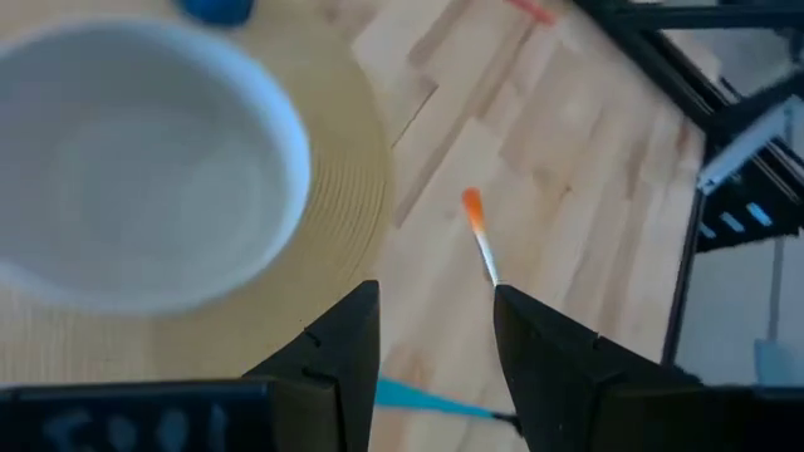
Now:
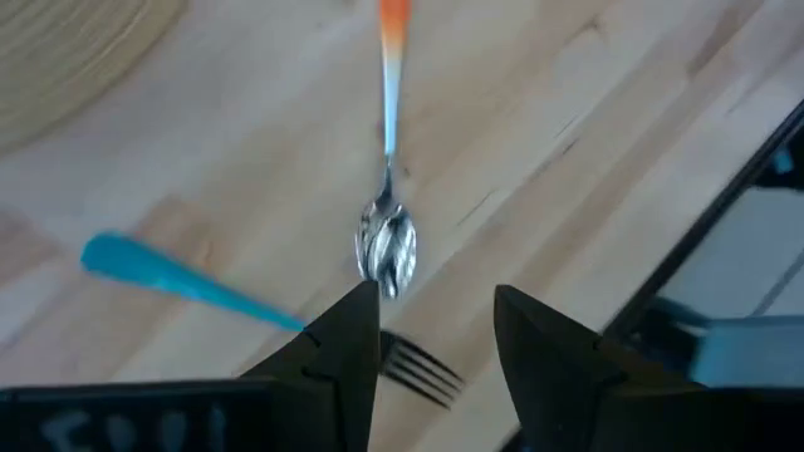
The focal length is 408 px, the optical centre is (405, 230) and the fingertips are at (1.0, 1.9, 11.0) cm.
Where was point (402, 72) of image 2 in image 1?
[489, 242]
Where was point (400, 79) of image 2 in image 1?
[489, 246]
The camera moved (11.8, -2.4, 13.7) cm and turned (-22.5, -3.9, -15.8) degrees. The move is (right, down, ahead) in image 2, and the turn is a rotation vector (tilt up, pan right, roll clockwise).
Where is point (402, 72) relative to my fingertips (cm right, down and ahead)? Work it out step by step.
In image 1: (489, 242)
Lens distortion: small
Corrected for the turn = (489, 242) rotated by (22.5, 3.9, 15.8) degrees = (540, 105)
Shift in x = 540 − 402 = 138 px
Pixels from centre = 540 − 405 = 135 px
Depth = (focal length × move right − pixels from centre × move ahead) ÷ shift = (408 × 11.8 − 135 × 13.7) ÷ 138 = (4814.4 − 1849.5) ÷ 138 = 2964.9 ÷ 138 = 21.5 cm
Right of the camera = (x − centre x) × depth ÷ focal length = (402 − 405) × 21.5 ÷ 408 = -0.2 cm
Down from the camera = (y − centre y) × depth ÷ focal length = (72 − 230) × 21.5 ÷ 408 = -8.3 cm
From the fingertips = (right, down, depth) − fingertips = (-0.2, -8.3, 21.5) − (1.0, 1.9, 11.0) = (-1.2, -10.2, 10.5) cm
Between the fingers? no
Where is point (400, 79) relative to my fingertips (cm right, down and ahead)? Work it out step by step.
In image 1: (489, 246)
Lens distortion: small
Corrected for the turn = (489, 246) rotated by (22.5, 3.9, 15.8) degrees = (539, 109)
Shift in x = 539 − 400 = 139 px
Pixels from centre = 539 − 405 = 134 px
Depth = (focal length × move right − pixels from centre × move ahead) ÷ shift = (408 × 11.8 − 134 × 13.7) ÷ 139 = (4814.4 − 1835.8) ÷ 139 = 2978.6 ÷ 139 = 21.4 cm
Right of the camera = (x − centre x) × depth ÷ focal length = (400 − 405) × 21.4 ÷ 408 = -0.3 cm
Down from the camera = (y − centre y) × depth ÷ focal length = (79 − 230) × 21.4 ÷ 408 = -7.9 cm
From the fingertips = (right, down, depth) − fingertips = (-0.3, -7.9, 21.4) − (1.0, 1.9, 11.0) = (-1.3, -9.8, 10.4) cm
Between the fingers? no
